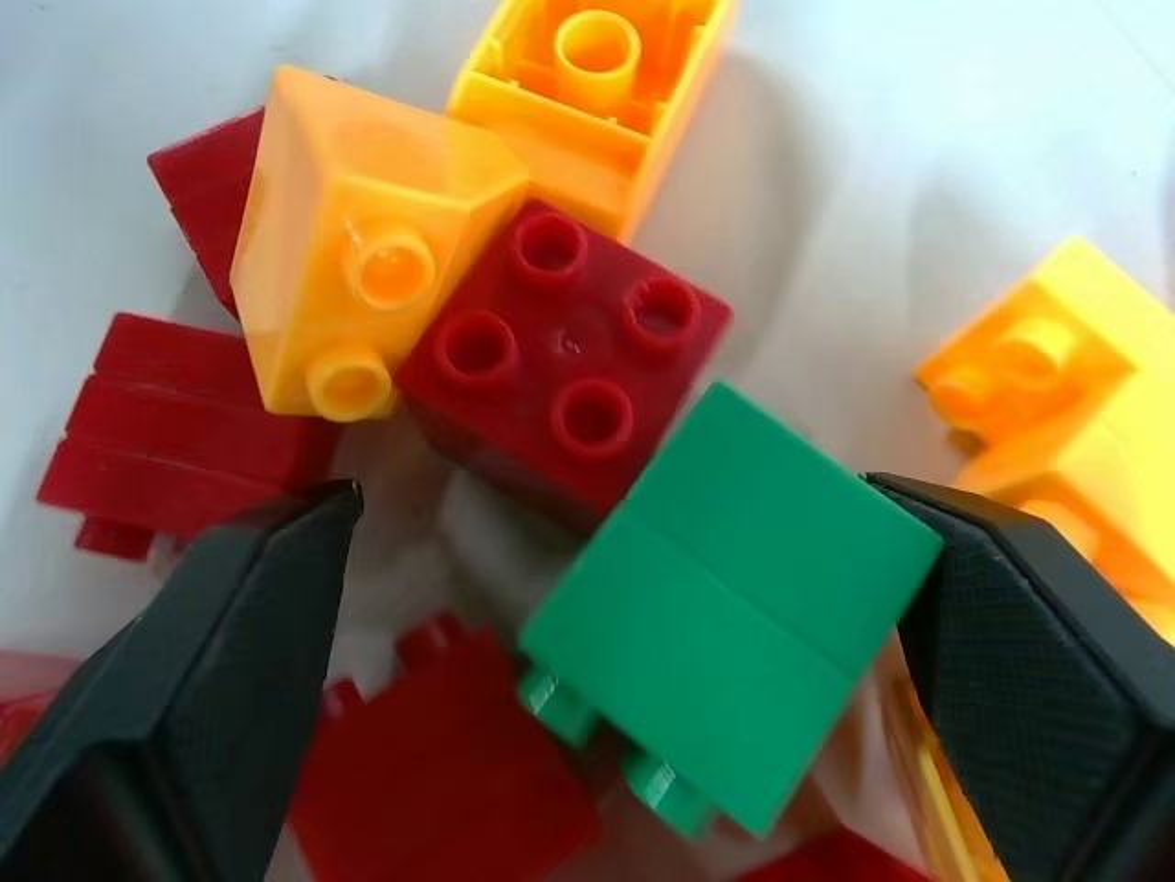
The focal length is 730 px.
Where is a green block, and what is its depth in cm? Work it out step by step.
Pixel: (733, 598)
Edge pixels: (636, 744), (836, 463)
Size in pixels = sqrt((836 - 636)**2 + (744 - 463)**2) = 345 px
Physical size ~ 3.9 cm
Depth = focal length * physical size / size in pixels = 730 * 3.9 / 345 = 8.3 cm
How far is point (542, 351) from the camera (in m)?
0.088
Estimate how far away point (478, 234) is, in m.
0.086
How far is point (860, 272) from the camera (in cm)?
11.9
